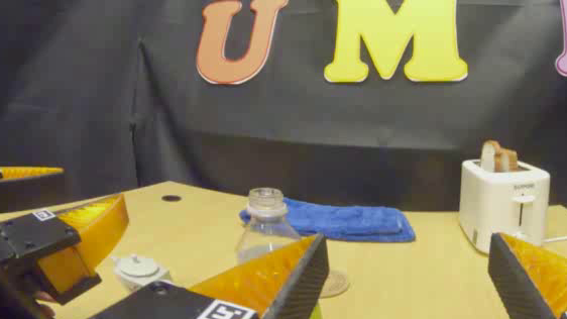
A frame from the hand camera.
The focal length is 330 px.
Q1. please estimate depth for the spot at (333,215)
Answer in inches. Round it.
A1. 28

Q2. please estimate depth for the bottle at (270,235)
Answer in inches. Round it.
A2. 10

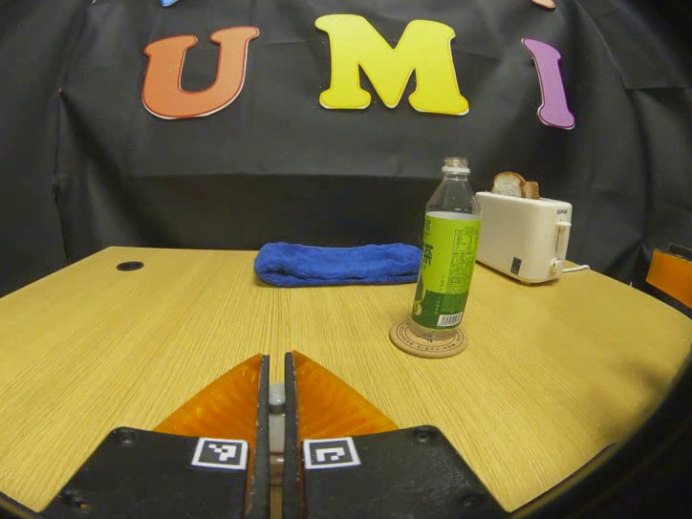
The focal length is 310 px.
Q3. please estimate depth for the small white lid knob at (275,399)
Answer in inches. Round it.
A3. 4

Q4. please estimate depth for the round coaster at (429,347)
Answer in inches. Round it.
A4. 11

